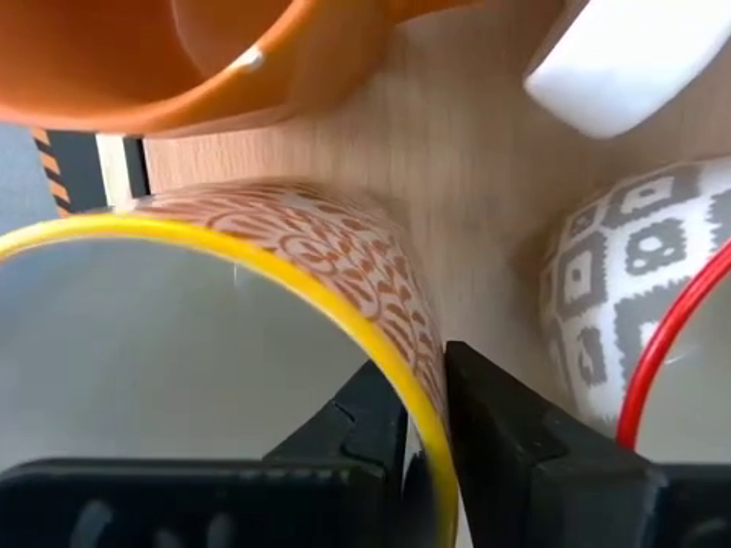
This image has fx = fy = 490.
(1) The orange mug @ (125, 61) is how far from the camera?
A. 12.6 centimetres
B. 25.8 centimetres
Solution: A
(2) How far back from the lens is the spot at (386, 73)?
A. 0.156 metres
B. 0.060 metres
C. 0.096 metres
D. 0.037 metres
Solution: A
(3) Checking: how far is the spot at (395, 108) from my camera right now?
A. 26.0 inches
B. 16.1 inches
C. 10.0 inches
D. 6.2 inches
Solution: D
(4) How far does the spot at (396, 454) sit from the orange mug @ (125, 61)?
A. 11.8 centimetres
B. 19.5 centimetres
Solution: A
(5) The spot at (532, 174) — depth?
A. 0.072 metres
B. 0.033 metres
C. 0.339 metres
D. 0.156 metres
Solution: D
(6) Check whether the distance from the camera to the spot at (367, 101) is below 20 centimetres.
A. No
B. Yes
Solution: B
